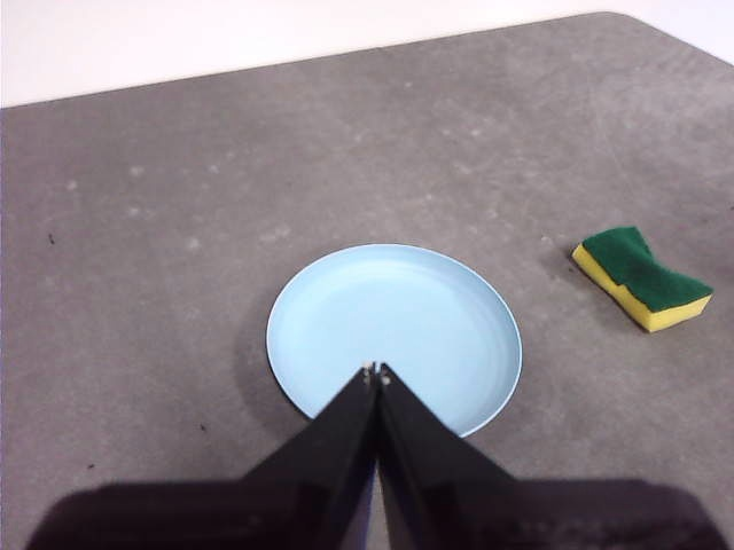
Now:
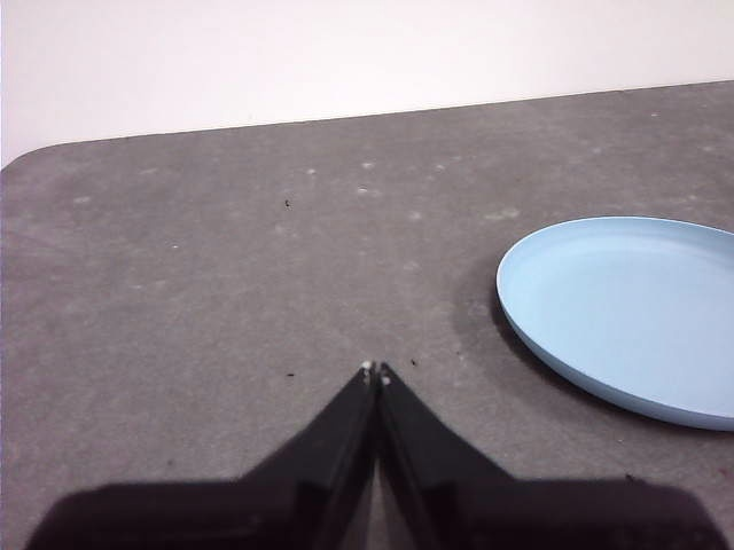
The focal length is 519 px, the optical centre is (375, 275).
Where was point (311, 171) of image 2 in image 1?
[72, 185]
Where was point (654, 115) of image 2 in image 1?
[408, 85]
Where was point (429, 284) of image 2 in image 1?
[212, 333]
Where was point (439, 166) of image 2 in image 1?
[213, 168]
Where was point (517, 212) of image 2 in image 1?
[289, 229]
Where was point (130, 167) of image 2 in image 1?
out of view
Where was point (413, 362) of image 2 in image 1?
[202, 427]
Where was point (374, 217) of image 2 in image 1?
[151, 249]
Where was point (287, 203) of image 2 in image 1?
[51, 239]
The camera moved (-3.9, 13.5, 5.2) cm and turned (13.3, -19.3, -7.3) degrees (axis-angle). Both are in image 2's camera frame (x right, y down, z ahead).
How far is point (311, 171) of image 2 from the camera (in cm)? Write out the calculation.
In image 1: (72, 185)
Lens distortion: small
Corrected for the turn = (72, 185) rotated by (-13.3, 19.3, 7.3) degrees = (282, 288)
Disparity in y = 288 − 171 = 117 px
Pixels from centre = 288 − 275 = 13 px
Depth = (focal length × move down − pixels from centre × move ahead) / disparity = (519 × 13.5 − 13 × 5.2) / 117 = (7006.5 − 67.6) / 117 = 6938.9 / 117 = 59.3 cm
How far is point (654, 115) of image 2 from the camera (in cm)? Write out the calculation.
In image 1: (408, 85)
Lens distortion: small
Corrected for the turn = (408, 85) rotated by (-13.3, 19.3, 7.3) degrees = (605, 221)
Disparity in y = 221 − 115 = 106 px
Pixels from centre = 221 − 275 = -54 px
Depth = (focal length × move down − pixels from centre × move ahead) / disparity = (519 × 13.5 − (-54) × 5.2) / 106 = (7006.5 − (-280.8)) / 106 = 7287.3 / 106 = 68.7 cm
